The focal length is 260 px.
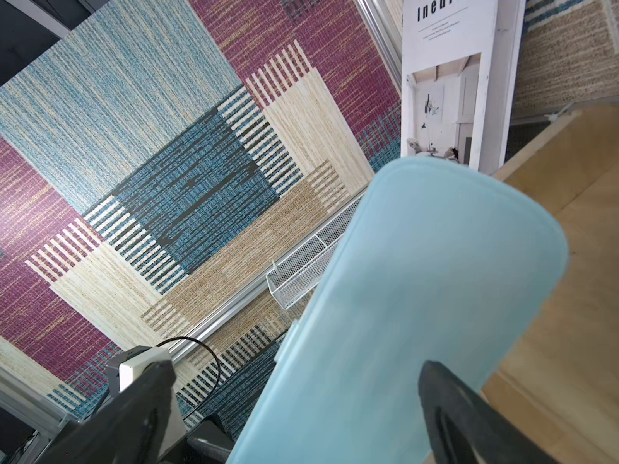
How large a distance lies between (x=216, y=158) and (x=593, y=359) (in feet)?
1.795

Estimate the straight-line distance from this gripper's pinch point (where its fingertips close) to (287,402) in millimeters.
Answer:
29

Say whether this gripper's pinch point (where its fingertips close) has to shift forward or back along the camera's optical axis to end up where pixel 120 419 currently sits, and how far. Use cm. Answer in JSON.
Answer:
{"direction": "back", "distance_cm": 2.8}

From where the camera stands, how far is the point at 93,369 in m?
0.549

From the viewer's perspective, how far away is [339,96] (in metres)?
0.565

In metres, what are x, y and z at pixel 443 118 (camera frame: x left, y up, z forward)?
(-0.201, 0.161, 0.405)

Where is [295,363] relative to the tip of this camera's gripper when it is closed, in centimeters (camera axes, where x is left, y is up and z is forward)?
(0.2, -0.3, 1.7)

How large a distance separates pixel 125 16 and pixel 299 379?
606 millimetres

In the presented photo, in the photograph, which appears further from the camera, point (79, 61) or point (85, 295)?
point (85, 295)

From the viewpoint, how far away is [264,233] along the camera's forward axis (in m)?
0.586

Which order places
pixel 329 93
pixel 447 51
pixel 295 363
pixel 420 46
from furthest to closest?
pixel 329 93 > pixel 420 46 > pixel 447 51 > pixel 295 363

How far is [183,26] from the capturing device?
459mm

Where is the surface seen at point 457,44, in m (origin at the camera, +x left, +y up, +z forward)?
(-0.197, 0.234, 0.358)

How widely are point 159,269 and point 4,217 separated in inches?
10.84

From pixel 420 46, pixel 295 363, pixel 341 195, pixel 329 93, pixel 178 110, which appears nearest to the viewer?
pixel 295 363

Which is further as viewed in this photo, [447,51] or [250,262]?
[250,262]

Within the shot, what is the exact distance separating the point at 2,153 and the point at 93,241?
0.195 metres

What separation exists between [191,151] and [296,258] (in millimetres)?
299

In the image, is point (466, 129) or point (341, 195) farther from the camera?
point (341, 195)

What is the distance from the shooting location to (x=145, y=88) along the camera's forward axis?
464mm

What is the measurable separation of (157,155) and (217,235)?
18.7cm

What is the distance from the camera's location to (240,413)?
675 millimetres

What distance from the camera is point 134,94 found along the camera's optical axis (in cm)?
46.1

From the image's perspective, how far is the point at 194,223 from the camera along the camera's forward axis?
539 mm

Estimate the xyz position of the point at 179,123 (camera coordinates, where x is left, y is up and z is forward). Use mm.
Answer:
(253, 196, 492)

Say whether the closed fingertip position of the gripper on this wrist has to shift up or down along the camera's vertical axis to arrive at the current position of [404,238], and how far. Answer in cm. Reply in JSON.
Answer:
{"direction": "up", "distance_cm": 4.8}

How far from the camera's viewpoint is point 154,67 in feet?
1.510
